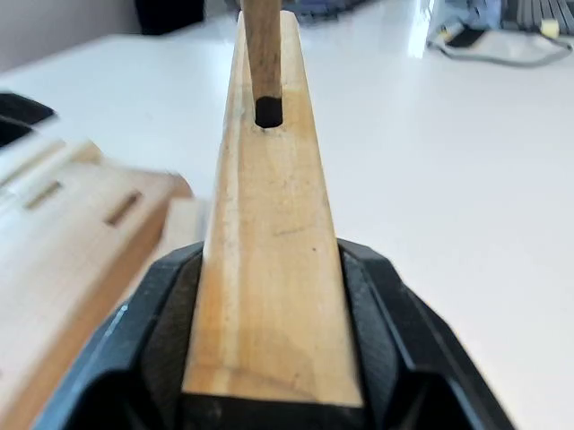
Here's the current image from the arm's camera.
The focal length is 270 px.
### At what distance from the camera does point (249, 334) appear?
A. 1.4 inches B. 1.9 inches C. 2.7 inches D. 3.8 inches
C

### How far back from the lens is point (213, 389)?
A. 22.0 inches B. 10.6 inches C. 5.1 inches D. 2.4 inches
D

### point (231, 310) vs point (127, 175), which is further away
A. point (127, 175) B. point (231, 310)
A

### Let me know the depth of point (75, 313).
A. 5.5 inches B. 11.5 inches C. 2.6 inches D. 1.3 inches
A

